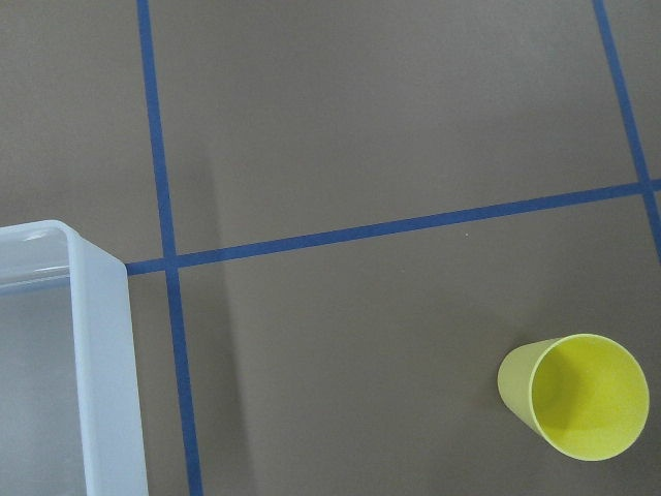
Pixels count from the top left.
**Question:** the depth at point [629, 425]? I need it in cm. Use a full sentence.
**Answer:** The estimated depth of point [629, 425] from the camera is 32.7 centimetres.

**Question:** Please tell me the depth of point [593, 342] as seen from the camera. I need it in cm. Tell me briefly.
**Answer:** The z-distance from the camera to point [593, 342] is 34.2 centimetres.

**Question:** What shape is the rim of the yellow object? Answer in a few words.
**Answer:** Round.

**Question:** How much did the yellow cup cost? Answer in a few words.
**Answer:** Can't tell from the photo.

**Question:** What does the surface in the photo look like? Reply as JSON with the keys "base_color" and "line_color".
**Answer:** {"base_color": "grey", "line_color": "blue"}

